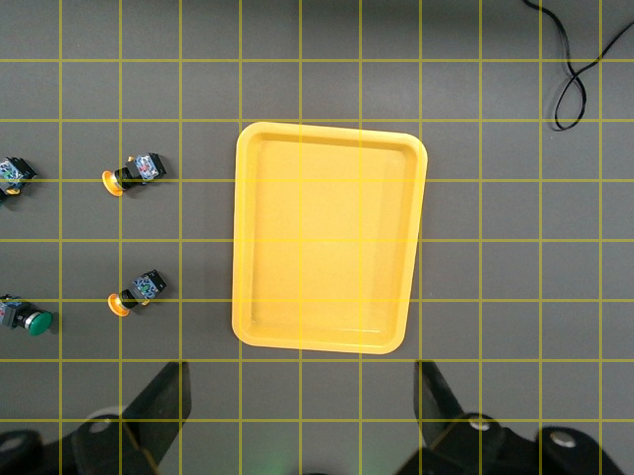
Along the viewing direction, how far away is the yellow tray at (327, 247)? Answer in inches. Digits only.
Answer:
23.0
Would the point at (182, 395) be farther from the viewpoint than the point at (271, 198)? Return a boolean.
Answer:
false
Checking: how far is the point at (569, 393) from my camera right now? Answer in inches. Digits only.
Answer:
25.2
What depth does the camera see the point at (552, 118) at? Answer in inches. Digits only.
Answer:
21.4
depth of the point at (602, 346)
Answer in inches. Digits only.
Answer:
24.5
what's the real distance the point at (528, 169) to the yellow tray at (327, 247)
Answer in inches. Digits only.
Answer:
12.5
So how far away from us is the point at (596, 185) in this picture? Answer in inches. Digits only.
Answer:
22.2
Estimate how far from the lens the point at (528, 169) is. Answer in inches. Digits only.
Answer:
22.1
